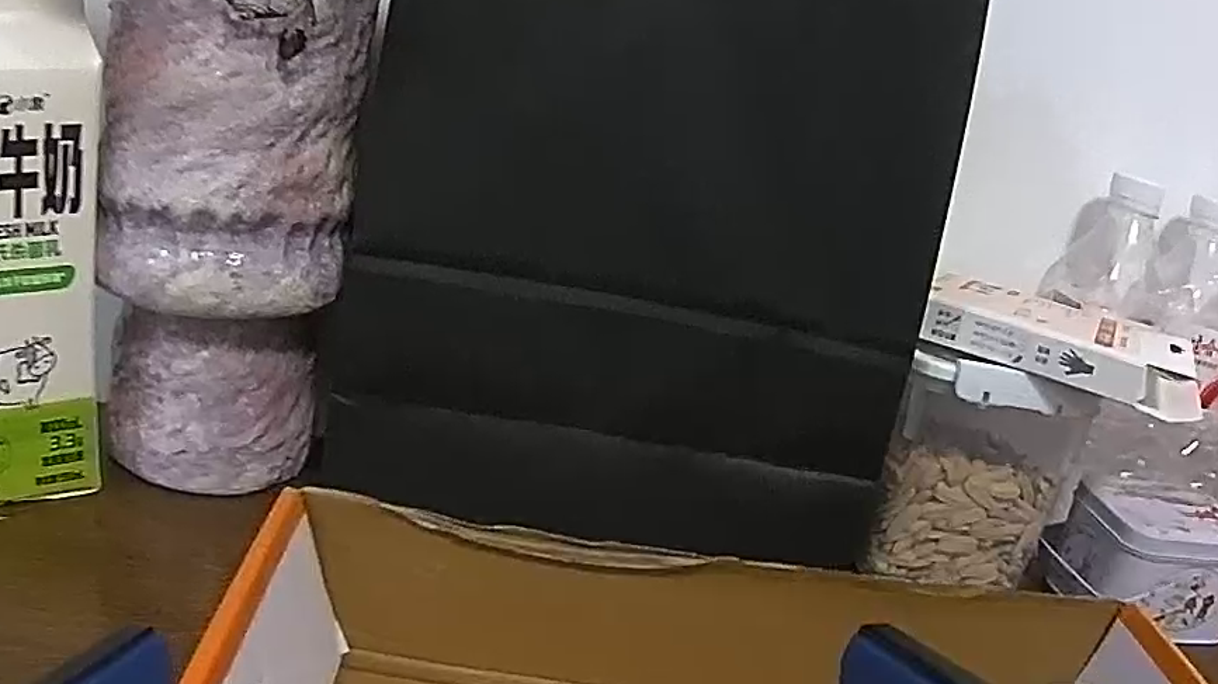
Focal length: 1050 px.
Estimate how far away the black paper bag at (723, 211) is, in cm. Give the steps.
Physical span ≈ 25.3 cm
Edge pixels: (356, 143), (938, 251)
Apparent span = √((938 − 356)² + (251 − 143)²) = 592 px
Distance = focal length × physical span ÷ apparent span = 1050 × 25.3 ÷ 592 = 44.9 cm
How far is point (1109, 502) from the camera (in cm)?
48.5
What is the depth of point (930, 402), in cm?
46.4
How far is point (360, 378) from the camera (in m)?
0.46
